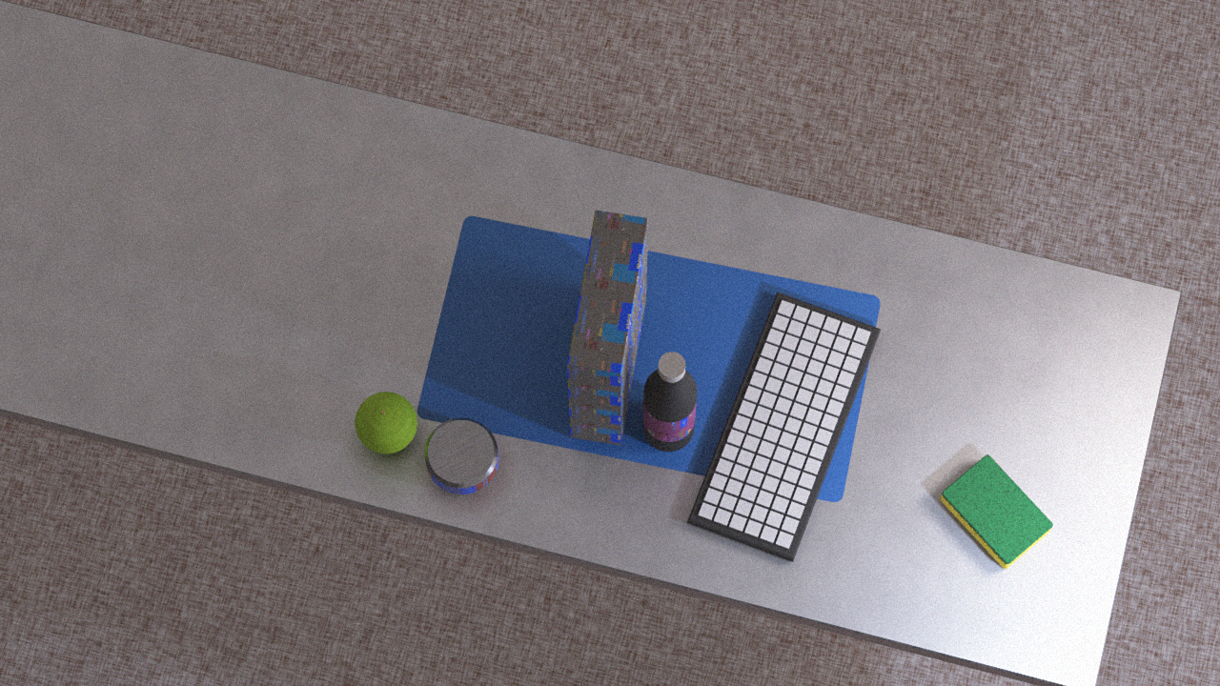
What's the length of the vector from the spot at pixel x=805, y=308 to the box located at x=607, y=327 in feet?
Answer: Approximately 1.2 feet.
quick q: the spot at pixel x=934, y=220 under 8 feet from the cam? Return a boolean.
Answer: False
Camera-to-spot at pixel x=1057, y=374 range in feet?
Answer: Approximately 11.4 feet.
